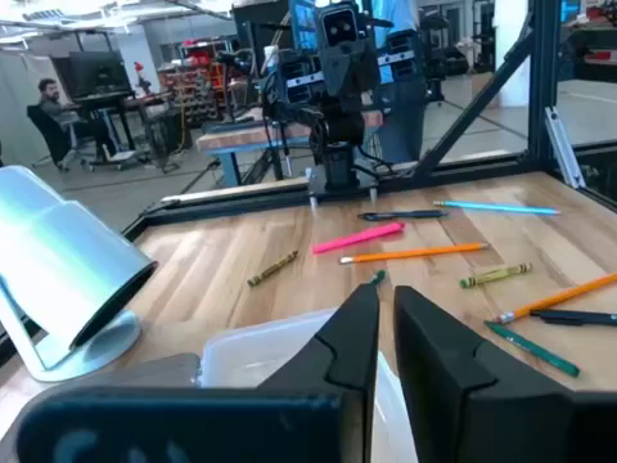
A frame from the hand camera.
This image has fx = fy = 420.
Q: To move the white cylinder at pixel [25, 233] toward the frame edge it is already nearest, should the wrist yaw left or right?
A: right
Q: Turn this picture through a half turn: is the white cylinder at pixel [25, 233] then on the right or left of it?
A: right
